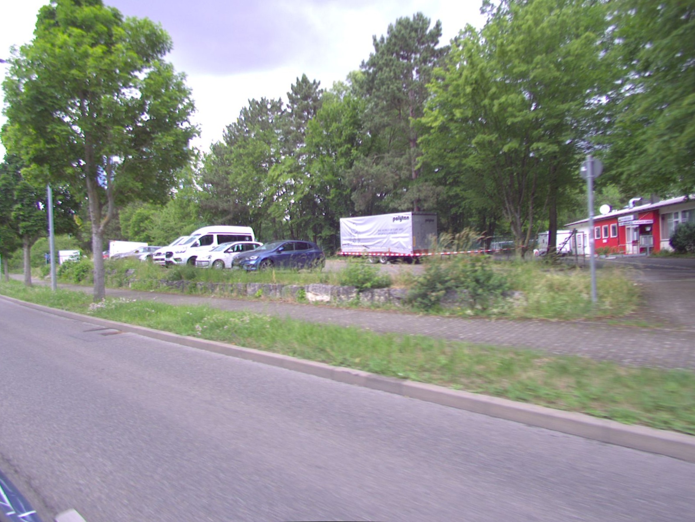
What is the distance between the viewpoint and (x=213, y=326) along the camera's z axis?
332 inches

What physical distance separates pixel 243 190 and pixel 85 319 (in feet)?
87.6

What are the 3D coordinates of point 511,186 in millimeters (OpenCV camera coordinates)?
(9754, -4309, 25998)

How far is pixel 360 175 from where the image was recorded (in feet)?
87.6

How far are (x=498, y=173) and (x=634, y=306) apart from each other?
611 inches

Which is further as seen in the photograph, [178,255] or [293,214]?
[293,214]

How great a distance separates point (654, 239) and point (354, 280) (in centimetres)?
3792

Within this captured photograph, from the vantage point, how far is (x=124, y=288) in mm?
22944

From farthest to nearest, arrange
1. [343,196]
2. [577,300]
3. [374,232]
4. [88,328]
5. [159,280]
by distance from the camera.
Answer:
[343,196] > [374,232] > [159,280] > [88,328] > [577,300]

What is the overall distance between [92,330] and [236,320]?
444 cm

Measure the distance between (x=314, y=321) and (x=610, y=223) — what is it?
47.6m

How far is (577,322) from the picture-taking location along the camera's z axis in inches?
303

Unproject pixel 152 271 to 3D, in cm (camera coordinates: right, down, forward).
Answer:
(-982, 50, 2159)

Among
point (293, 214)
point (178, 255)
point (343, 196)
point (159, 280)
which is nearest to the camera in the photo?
point (159, 280)

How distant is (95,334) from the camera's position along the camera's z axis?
10.0m

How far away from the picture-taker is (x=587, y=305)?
8.09m

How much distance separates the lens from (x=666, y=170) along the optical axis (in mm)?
11362

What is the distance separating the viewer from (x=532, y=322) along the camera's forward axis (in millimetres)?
7804

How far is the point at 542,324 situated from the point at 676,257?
32.4m

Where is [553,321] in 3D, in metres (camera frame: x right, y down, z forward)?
(3.63, 1.04, 7.75)

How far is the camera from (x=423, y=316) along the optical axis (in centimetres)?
893

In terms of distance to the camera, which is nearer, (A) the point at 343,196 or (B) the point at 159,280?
(B) the point at 159,280

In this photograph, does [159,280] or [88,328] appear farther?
[159,280]
